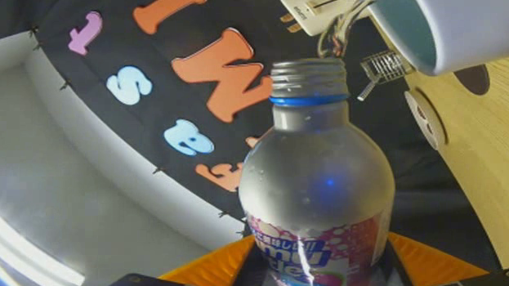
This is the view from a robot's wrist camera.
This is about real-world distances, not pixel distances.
Q: how far between the spot at (430, 273) and the spot at (235, 86)
A: Close to 923 mm.
Q: Need depth of the spot at (235, 86) from the camera.
A: Maybe 943 mm.
Q: Given the spot at (87, 193) and the spot at (173, 159), return the one closer to the camera.
A: The spot at (173, 159) is closer to the camera.
